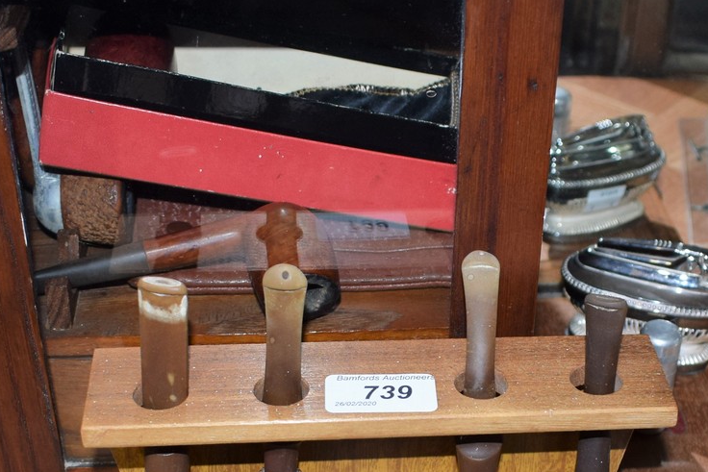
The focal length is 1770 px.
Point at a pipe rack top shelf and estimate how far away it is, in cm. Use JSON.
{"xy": [391, 360], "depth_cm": 60.3}
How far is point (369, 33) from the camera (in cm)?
60.6
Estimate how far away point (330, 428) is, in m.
0.576
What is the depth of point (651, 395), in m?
0.589
